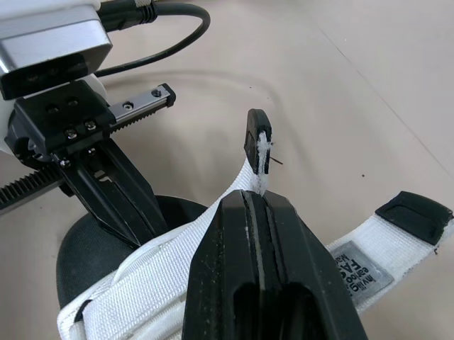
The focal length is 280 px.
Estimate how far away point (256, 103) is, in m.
0.222
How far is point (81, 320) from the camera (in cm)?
9.7
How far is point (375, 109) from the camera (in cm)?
22.0
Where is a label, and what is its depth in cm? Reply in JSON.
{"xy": [364, 278], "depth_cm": 8.9}
